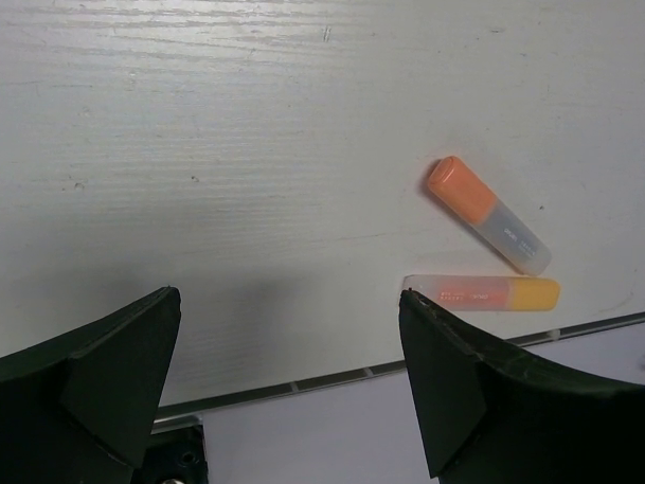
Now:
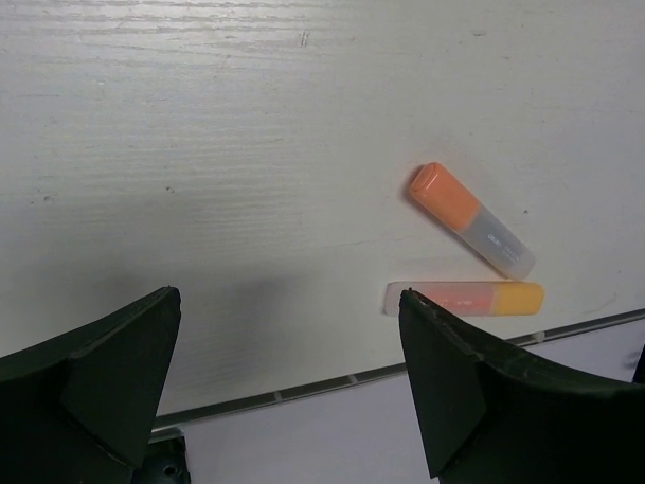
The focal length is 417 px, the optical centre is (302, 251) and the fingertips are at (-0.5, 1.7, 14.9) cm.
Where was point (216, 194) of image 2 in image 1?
[239, 184]
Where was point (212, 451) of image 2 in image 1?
[229, 441]
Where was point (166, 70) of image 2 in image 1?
[194, 63]
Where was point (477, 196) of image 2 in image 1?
[493, 190]
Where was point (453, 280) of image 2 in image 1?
[469, 274]
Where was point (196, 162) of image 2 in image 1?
[220, 152]
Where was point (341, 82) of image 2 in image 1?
[362, 76]
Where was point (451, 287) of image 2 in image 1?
[467, 281]
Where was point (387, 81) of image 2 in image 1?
[406, 75]
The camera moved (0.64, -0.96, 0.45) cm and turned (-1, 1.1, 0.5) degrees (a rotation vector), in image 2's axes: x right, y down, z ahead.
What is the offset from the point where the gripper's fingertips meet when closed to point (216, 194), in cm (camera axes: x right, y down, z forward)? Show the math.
In image 1: (239, 184)
Lens distortion: small
With the camera's turn undone = (239, 184) rotated by (1, -1.1, -0.5) degrees = (230, 177)
Parallax in y = 177 - 194 = -17 px
Pixels from centre = 177 - 251 = -74 px
Depth = (focal length * move down - pixels from centre * move ahead) / parallax = (417 * (-0.96) - (-74) * 0.45) / (-17) = (-400.32 - (-33.3)) / (-17) = -367.02 / (-17) = 21.6 cm
Right of the camera = (x - centre x) * depth / focal length = (216 - 302) * 21.6 / 417 = -4.5 cm
Down from the camera = (y - centre y) * depth / focal length = (194 - 251) * 21.6 / 417 = -3.0 cm
From the fingertips = (right, down, depth) - fingertips = (-4.5, -3.0, 21.6) - (-0.5, 1.7, 14.9) = (-4.0, -4.7, 6.7) cm
Would the fingertips close on that exact spot? no
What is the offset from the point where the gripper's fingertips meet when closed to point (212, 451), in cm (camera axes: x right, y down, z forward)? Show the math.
In image 1: (229, 441)
Lens distortion: small, but there's too little parallax to triangulate reliably
Estimated depth ≈ 26.1 cm
Right of the camera = (x - centre x) * depth / focal length = (212 - 302) * 26.1 / 417 = -5.6 cm
Down from the camera = (y - centre y) * depth / focal length = (451 - 251) * 26.1 / 417 = 12.5 cm
From the fingertips = (right, down, depth) - fingertips = (-5.6, 12.5, 26.1) - (-0.5, 1.7, 14.9) = (-5.1, 10.8, 11.2) cm
Would the fingertips close on that exact spot? no
